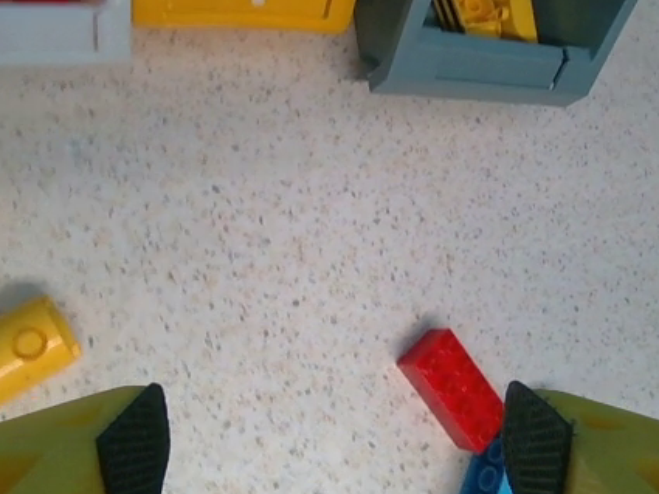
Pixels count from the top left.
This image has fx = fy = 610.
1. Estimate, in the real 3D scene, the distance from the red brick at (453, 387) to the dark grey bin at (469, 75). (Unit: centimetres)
That's roughly 17.7 centimetres.
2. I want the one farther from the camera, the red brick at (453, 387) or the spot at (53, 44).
the red brick at (453, 387)
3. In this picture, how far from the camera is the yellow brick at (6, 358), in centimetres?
Around 24.2 centimetres.
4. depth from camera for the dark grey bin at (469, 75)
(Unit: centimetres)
34.4 centimetres from the camera.
